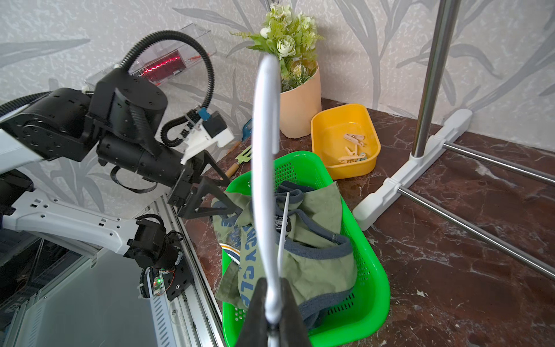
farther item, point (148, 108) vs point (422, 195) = Point (422, 195).
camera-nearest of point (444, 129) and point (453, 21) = Point (453, 21).
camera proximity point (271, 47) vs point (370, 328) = Point (370, 328).
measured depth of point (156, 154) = 286mm.
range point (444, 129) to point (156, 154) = 611mm.
